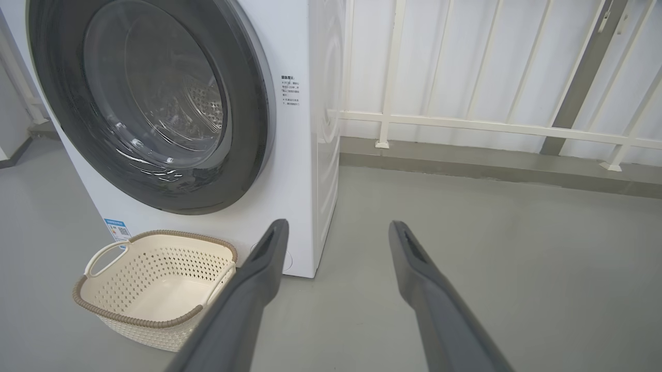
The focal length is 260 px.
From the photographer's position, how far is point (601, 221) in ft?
2.771

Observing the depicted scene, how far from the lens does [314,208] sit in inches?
20.87

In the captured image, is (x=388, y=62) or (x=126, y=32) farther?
(x=388, y=62)

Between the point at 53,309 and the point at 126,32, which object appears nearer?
the point at 126,32

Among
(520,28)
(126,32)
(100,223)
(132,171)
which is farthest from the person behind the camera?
(520,28)

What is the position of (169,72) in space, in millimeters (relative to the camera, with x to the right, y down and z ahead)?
(-291, -206, 447)

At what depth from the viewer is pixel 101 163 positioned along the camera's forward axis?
0.500 m

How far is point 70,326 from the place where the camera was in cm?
50.4

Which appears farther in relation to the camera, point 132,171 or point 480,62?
point 480,62

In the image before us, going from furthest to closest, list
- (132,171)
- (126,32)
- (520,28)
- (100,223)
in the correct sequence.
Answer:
(520,28) → (100,223) → (132,171) → (126,32)

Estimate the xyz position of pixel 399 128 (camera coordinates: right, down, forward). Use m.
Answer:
(0.341, -0.284, 1.257)

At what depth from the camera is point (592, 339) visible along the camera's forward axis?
49.2 cm

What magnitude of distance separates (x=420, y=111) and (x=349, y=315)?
94.4 cm

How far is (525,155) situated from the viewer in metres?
1.178

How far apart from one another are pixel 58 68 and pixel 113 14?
151 millimetres

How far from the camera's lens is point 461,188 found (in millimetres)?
1038

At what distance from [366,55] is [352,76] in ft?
0.333

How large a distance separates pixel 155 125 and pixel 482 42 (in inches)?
46.33

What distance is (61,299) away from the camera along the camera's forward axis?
55.7cm

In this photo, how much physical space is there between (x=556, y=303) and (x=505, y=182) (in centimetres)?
63.4

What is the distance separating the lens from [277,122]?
0.429m

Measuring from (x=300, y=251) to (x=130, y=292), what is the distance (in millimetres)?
392

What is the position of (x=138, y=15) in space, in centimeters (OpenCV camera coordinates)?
(-30.8, -27.4, 38.8)
